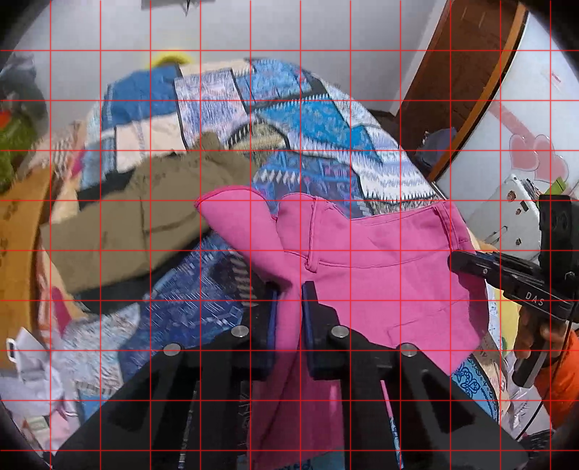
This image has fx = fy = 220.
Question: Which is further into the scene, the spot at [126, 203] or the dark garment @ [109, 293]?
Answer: spot at [126, 203]

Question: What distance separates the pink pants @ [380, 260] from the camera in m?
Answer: 0.156

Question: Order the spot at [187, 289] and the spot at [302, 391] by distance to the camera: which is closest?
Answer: spot at [302, 391]

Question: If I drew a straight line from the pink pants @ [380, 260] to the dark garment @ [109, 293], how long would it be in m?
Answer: 0.310

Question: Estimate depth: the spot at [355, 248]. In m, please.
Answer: 0.152

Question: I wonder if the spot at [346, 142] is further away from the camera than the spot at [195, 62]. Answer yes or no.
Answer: no

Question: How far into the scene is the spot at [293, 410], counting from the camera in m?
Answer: 0.087

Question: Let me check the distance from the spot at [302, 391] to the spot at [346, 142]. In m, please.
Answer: 0.419

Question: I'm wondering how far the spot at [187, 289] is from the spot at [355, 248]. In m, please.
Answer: 0.157

